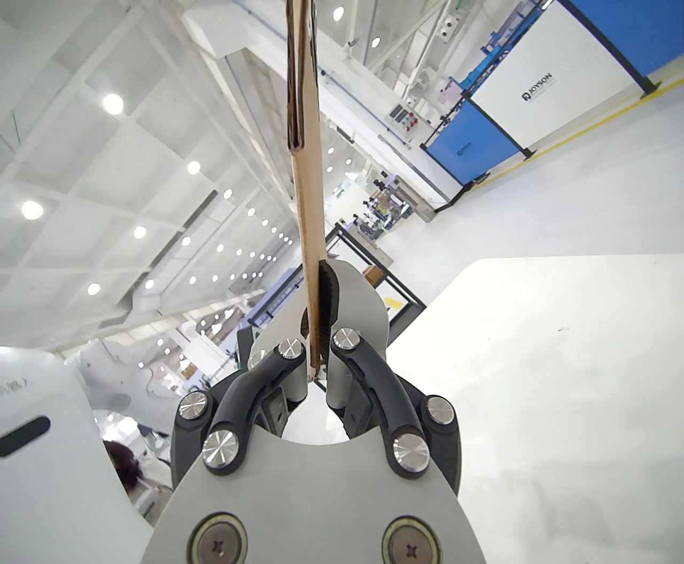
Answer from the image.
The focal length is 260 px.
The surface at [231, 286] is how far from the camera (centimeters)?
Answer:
approximately 612.4 centimeters
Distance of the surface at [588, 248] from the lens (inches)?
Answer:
approximately 49.3 inches
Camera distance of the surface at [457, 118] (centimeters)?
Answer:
approximately 322.2 centimeters
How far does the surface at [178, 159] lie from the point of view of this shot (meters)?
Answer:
approximately 3.871 meters
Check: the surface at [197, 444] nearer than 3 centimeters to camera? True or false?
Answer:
false
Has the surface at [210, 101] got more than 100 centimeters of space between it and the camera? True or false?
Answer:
true
